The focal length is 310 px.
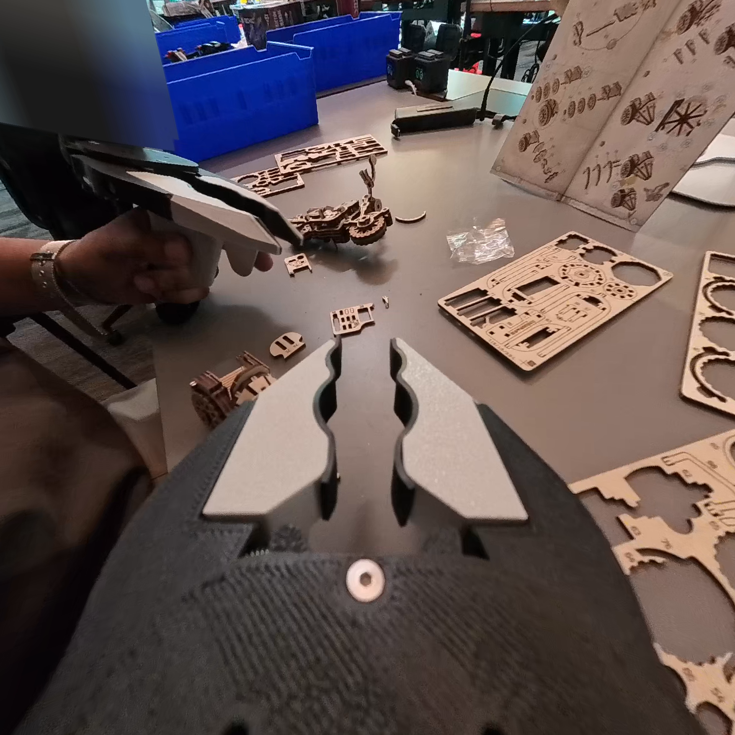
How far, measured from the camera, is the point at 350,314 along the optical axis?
0.842ft

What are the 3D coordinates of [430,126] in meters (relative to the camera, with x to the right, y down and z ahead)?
(0.104, -0.396, 0.507)

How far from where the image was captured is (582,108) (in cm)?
29.7

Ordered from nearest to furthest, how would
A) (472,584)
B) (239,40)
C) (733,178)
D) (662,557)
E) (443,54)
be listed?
(472,584), (662,557), (733,178), (443,54), (239,40)

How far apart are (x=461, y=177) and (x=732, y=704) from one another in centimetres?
46.0

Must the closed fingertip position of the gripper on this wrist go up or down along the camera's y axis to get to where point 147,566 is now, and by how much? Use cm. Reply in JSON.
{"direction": "down", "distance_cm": 5.0}

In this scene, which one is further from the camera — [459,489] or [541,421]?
[541,421]

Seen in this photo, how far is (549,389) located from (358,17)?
1.186 m

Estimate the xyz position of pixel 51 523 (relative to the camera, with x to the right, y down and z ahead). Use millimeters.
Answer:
(-177, 87, 172)

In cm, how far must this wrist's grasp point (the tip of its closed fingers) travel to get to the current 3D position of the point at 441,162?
39.7

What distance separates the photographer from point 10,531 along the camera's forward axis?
15.4cm

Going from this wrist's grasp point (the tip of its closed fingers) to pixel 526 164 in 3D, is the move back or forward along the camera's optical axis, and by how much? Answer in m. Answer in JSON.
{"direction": "forward", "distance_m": 0.190}

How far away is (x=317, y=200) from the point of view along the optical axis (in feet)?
1.309

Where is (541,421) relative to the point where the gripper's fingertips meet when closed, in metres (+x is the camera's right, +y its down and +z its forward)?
(0.104, 0.047, 0.032)

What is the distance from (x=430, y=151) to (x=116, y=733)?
569mm

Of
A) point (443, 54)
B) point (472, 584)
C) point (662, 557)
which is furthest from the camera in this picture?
point (443, 54)

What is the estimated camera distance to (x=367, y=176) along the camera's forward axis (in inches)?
11.46

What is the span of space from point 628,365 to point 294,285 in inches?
10.53

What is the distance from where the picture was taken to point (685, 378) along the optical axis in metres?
0.187

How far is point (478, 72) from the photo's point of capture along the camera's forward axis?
2.599 metres

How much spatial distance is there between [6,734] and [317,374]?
0.208 metres

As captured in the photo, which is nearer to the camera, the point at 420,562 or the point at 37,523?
the point at 420,562

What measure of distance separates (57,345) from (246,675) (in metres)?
1.942

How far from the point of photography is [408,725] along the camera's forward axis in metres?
0.037

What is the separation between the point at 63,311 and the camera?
4.144ft

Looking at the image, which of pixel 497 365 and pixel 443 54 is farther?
pixel 443 54

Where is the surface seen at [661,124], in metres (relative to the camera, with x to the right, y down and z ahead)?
(0.248, -0.205, 0.260)
